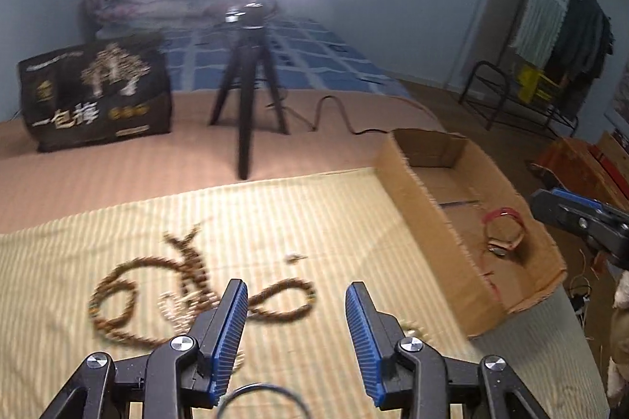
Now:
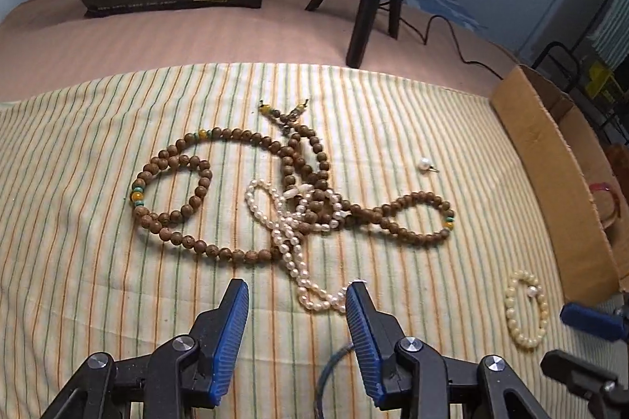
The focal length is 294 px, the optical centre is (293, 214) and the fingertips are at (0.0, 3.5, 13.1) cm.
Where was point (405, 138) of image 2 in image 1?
[277, 236]
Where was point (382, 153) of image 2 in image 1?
[256, 254]
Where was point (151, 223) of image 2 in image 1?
[105, 327]
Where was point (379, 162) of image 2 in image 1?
[253, 262]
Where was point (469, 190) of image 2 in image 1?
[336, 265]
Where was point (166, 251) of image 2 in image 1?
[116, 343]
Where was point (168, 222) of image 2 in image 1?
[115, 324]
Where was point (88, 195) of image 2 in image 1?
[65, 309]
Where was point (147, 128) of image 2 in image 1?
[94, 260]
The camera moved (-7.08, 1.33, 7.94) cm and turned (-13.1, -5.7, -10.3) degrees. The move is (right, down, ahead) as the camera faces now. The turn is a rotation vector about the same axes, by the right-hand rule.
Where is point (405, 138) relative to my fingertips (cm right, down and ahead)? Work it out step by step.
Same point in image 1: (277, 236)
Lens distortion: too large to triangulate
Depth ≈ 20.8 cm
Right of the camera ≈ 8.5 cm
Down from the camera ≈ -5.8 cm
From the fingertips = (right, down, depth) − fingertips = (8.5, -5.8, 20.8) − (0.0, 3.5, 13.1) = (8.5, -9.3, 7.7) cm
Would the fingertips close on that exact spot? no
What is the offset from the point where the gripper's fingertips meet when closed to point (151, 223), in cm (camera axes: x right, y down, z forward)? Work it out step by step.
Same point in image 1: (105, 327)
Lens distortion: too large to triangulate
Depth ≈ 13.6 cm
Right of the camera ≈ -7.2 cm
Down from the camera ≈ 0.5 cm
From the fingertips = (right, down, depth) − fingertips = (-7.2, 0.5, 13.6) − (0.0, 3.5, 13.1) = (-7.2, -3.0, 0.5) cm
Would the fingertips close on that exact spot? no
